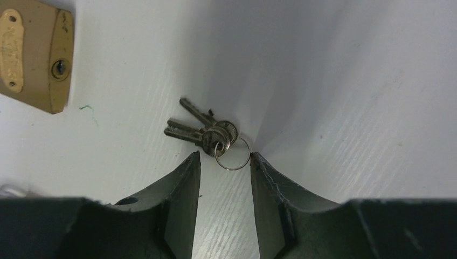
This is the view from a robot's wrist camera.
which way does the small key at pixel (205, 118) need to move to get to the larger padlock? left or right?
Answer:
Left.
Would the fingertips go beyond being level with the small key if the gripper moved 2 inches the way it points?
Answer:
Yes.
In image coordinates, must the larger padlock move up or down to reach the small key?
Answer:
Down.
